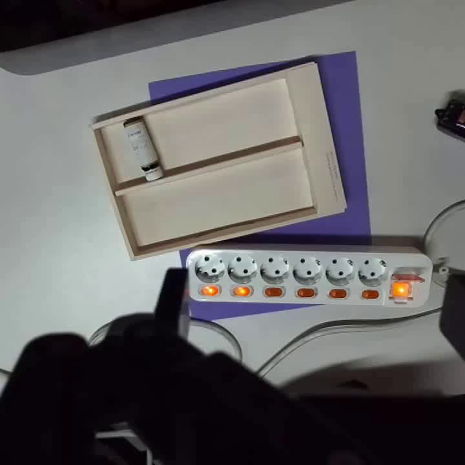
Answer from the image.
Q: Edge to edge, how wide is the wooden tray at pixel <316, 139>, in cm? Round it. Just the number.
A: 19
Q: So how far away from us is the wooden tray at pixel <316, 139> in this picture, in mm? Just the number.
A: 587
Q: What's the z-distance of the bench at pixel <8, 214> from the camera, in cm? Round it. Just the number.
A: 62
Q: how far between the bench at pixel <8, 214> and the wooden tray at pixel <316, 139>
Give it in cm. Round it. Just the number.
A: 41
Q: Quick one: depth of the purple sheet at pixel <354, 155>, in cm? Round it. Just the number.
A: 60
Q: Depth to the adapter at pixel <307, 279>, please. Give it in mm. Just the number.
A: 619
